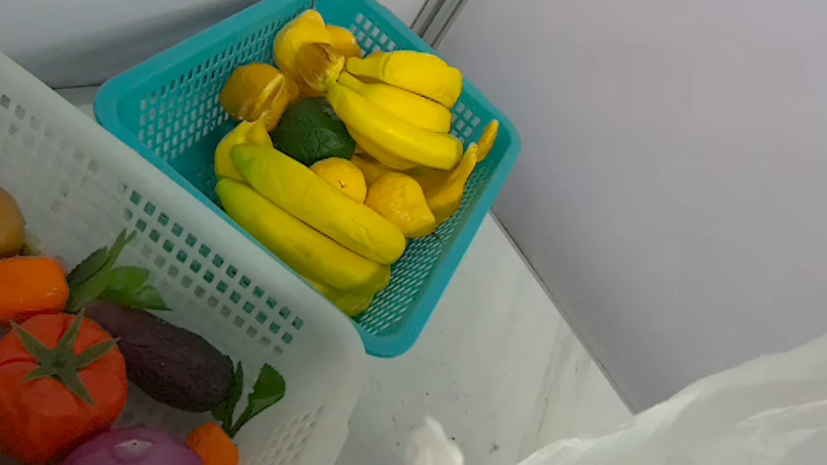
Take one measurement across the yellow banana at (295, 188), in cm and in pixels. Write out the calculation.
True span ≈ 15.0 cm
Edge pixels: (235, 149), (398, 256)
Apparent span = √((398 − 235)² + (256 − 149)²) = 195 px
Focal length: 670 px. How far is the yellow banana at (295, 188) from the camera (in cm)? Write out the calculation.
Depth = focal length × true span / apparent span = 670 × 15.0 / 195 = 51.5 cm
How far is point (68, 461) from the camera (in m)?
0.34
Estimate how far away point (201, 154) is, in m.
0.57
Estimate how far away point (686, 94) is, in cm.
67.3
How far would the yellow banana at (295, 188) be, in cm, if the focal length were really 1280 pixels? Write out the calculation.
Depth = focal length × true span / apparent span = 1280 × 15.0 / 195 = 98.5 cm
